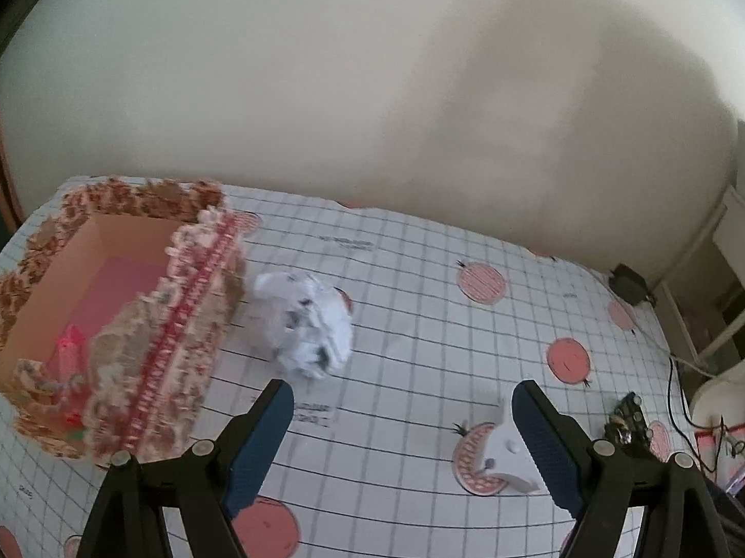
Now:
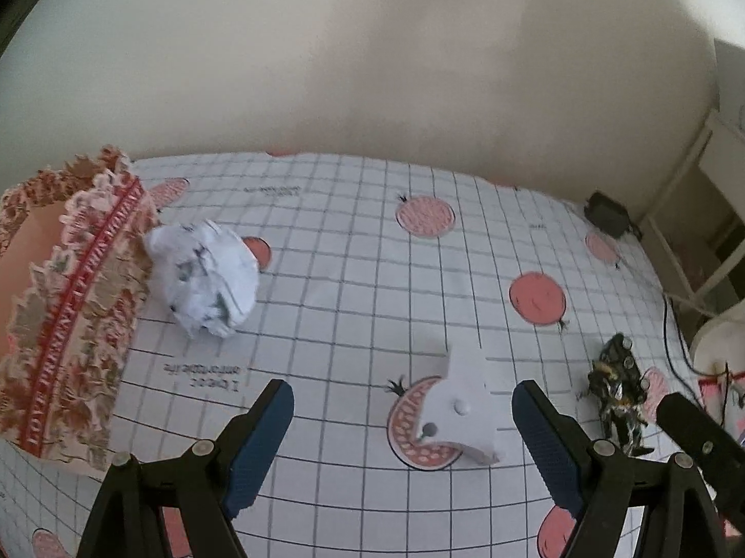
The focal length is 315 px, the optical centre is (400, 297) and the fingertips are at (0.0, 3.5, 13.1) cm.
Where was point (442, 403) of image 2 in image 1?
[499, 443]
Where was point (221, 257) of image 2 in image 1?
[325, 310]
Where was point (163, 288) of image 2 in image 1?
[264, 330]
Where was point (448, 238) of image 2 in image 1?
[500, 305]
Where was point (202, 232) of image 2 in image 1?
[305, 284]
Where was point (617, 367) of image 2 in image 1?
[628, 420]
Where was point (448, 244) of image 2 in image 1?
[500, 311]
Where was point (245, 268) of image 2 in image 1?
[343, 322]
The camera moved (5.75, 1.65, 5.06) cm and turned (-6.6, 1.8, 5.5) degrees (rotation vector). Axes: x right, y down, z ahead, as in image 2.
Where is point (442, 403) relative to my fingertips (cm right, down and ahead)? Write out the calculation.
Same point in image 1: (499, 443)
Lens distortion: too large to triangulate
Depth ≈ 19.6 cm
Right of the camera ≈ 2.7 cm
Down from the camera ≈ 6.9 cm
From the fingertips = (right, down, depth) − fingertips = (2.7, 6.9, 19.6) − (0.0, 3.5, 13.1) = (2.7, 3.4, 6.5) cm
Would closing now pinch that exact spot? no
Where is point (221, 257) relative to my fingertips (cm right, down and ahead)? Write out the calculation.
Same point in image 1: (325, 310)
Lens distortion: too large to triangulate
Depth ≈ 19.3 cm
Right of the camera ≈ -12.5 cm
Down from the camera ≈ -2.8 cm
From the fingertips = (right, down, depth) − fingertips = (-12.5, -2.8, 19.3) − (0.0, 3.5, 13.1) = (-12.5, -6.3, 6.2) cm
Would closing now pinch that exact spot? no
